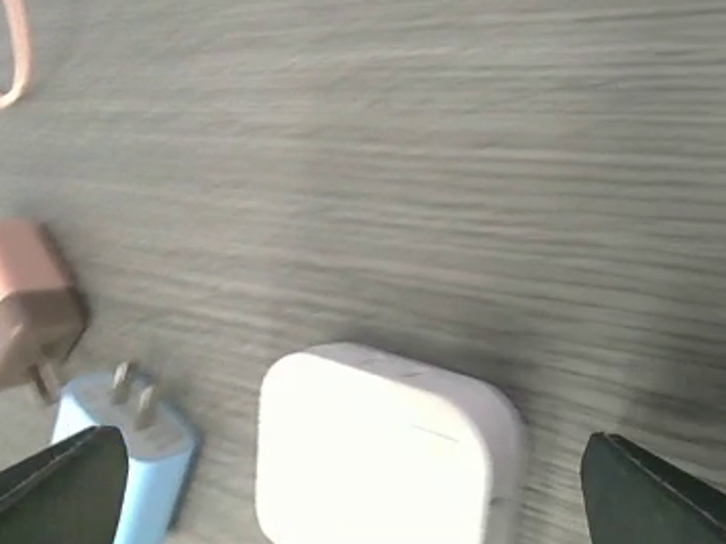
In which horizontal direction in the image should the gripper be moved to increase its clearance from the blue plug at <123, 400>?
right
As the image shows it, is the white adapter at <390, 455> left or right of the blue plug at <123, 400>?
right
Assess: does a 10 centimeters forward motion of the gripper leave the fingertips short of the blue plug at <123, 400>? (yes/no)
no
